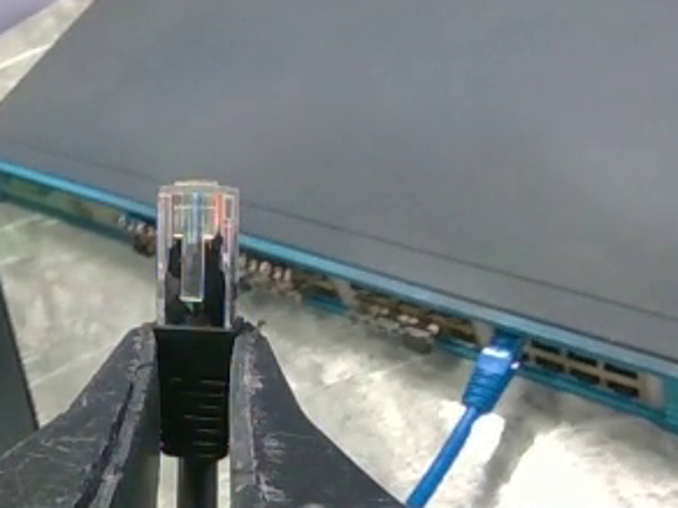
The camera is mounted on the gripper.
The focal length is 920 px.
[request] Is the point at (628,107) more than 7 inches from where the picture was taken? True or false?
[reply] True
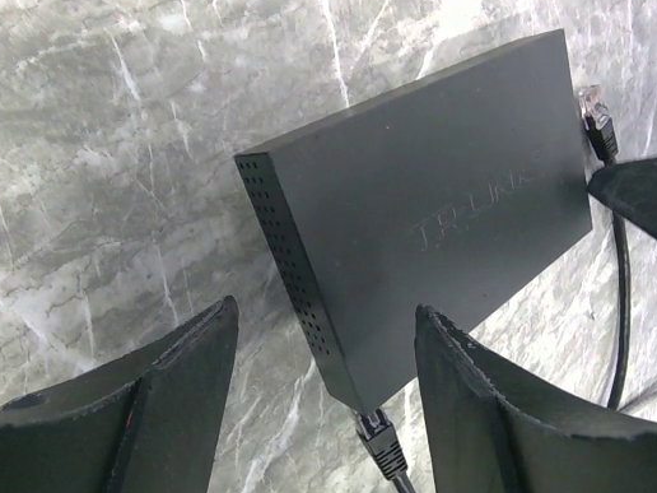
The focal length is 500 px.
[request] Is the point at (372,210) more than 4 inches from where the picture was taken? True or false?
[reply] True
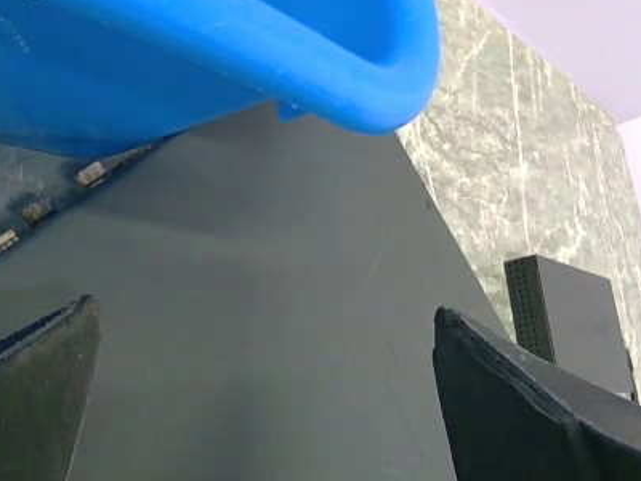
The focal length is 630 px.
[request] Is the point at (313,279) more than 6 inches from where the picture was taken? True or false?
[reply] True
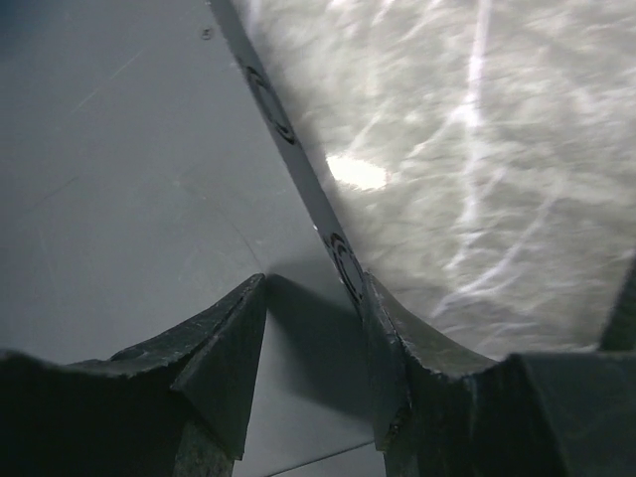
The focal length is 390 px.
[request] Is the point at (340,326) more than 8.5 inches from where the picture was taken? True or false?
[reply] False
